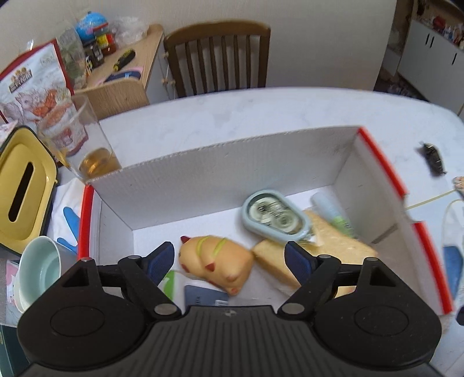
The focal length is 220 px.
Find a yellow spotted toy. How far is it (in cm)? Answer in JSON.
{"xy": [214, 261], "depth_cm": 18.8}
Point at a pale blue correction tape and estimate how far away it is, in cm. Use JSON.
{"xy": [272, 216], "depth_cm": 21.8}
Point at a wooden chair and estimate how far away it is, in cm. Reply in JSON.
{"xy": [219, 28], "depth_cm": 71.8}
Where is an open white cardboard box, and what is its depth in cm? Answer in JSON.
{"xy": [217, 179], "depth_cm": 21.6}
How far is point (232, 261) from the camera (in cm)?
18.7
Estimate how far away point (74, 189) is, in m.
0.298
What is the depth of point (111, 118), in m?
0.396
